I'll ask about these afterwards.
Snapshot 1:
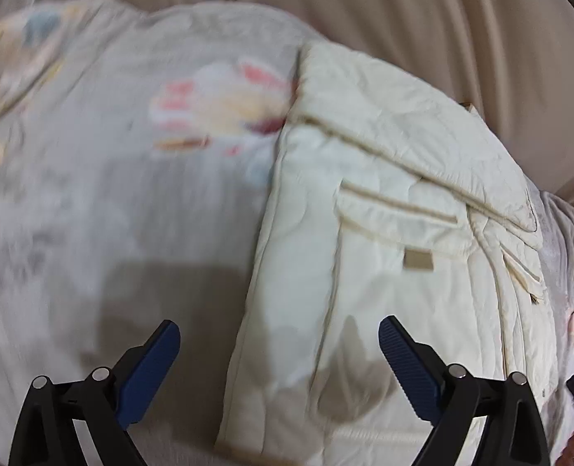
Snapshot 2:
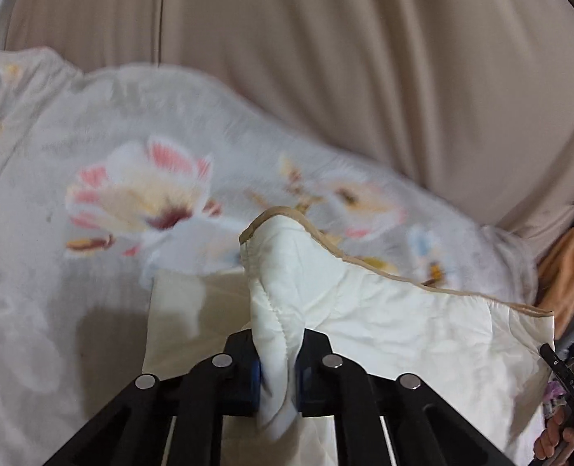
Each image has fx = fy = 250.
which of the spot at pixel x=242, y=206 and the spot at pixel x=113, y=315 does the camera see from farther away The spot at pixel x=242, y=206.
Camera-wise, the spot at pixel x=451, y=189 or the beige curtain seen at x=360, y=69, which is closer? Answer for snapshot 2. The beige curtain seen at x=360, y=69.
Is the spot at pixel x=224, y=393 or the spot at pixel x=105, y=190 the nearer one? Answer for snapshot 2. The spot at pixel x=224, y=393.
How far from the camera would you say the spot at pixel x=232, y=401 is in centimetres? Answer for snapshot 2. 6.2 cm.
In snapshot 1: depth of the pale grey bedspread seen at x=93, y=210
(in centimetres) 15.1 cm.
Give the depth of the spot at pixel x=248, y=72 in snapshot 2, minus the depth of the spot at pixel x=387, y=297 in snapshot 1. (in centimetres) 20.4 cm.
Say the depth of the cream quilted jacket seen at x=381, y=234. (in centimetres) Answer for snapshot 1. 20.0 cm.
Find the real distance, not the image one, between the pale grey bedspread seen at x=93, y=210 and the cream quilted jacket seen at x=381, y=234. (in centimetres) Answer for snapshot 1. 22.9 cm.
